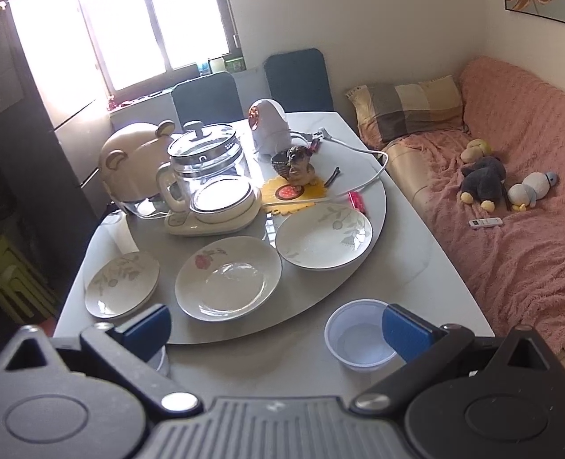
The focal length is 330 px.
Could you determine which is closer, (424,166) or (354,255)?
(354,255)

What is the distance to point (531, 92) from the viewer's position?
1206mm

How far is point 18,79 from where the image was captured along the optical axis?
1.080m

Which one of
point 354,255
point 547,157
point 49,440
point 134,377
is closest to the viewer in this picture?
point 49,440

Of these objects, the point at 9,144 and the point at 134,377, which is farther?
the point at 9,144

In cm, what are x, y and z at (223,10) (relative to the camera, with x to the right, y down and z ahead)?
(-33.8, -127.6, 159.2)

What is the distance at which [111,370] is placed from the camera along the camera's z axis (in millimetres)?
65

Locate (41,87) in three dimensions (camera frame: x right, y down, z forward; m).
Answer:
(-1.154, -0.682, 1.158)

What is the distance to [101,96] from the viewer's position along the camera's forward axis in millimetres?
1715

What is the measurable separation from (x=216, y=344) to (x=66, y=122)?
1494mm

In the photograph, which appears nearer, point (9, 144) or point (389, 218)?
point (389, 218)

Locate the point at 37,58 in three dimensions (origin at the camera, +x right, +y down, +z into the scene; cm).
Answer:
(-118.9, -83.4, 110.4)

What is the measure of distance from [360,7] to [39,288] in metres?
2.442

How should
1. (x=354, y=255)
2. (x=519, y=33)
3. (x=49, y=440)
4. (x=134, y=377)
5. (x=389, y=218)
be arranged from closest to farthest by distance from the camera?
(x=49, y=440), (x=134, y=377), (x=354, y=255), (x=389, y=218), (x=519, y=33)

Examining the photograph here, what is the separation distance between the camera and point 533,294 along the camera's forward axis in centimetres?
80.9

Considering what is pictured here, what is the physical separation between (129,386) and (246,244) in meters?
0.576

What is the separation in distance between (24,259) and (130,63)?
1.364 metres

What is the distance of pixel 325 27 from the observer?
5.312ft

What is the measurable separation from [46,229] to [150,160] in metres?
1.447

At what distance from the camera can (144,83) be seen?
1.816 meters

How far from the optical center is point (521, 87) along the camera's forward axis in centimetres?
127.0

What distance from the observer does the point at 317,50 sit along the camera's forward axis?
1.688 meters

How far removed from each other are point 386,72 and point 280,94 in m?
0.671
